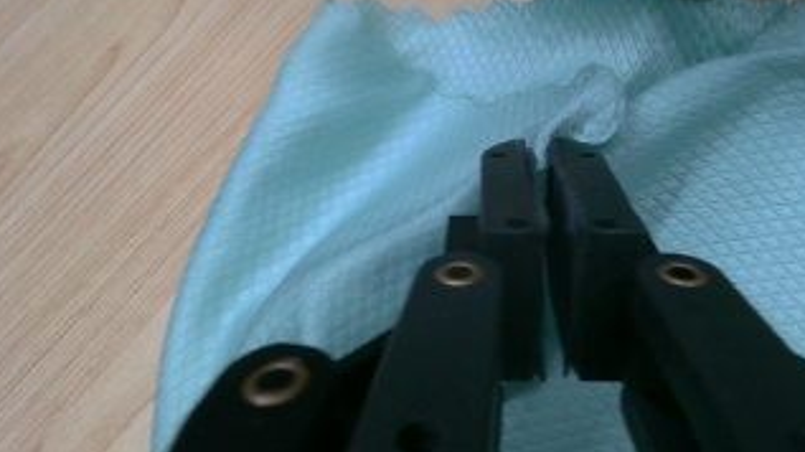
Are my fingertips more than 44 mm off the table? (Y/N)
N
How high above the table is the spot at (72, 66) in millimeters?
0 mm
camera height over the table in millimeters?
127 mm
